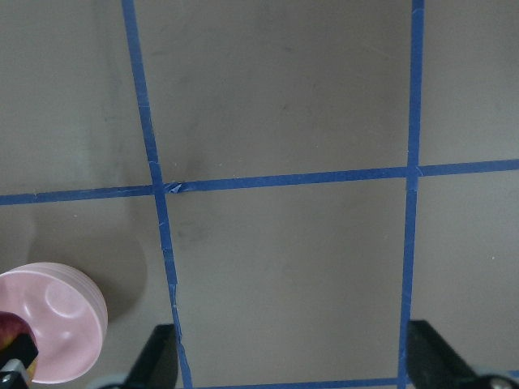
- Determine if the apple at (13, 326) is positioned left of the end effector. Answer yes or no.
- yes
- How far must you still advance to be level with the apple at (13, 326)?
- 0.12 metres
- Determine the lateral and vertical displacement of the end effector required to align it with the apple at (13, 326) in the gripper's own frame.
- 0.20 metres left and 0.06 metres down
